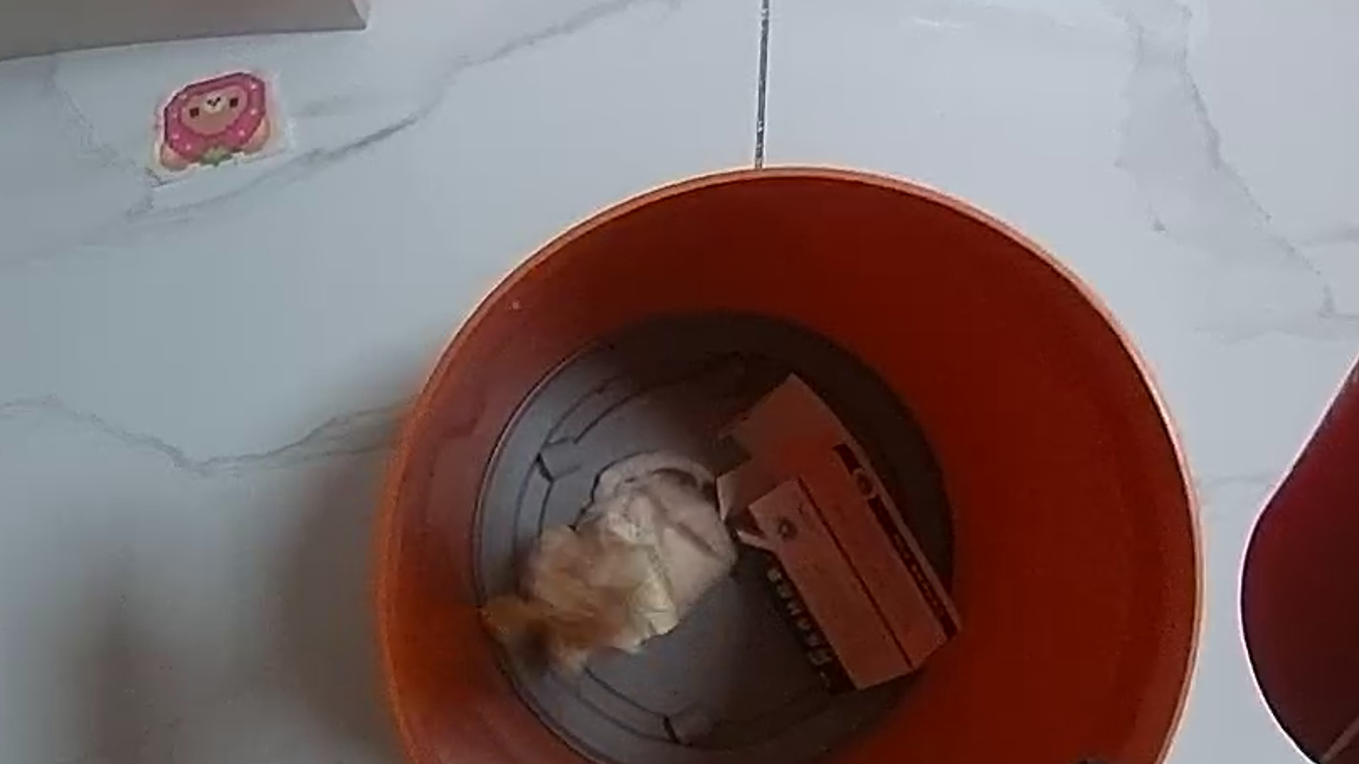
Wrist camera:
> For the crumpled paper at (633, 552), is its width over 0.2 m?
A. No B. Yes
A
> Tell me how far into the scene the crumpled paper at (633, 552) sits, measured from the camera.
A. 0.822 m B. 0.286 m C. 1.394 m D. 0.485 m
D
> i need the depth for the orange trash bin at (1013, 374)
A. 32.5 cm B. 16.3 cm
A
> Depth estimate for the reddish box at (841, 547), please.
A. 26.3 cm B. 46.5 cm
B
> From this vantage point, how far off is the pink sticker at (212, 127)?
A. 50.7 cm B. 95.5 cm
A
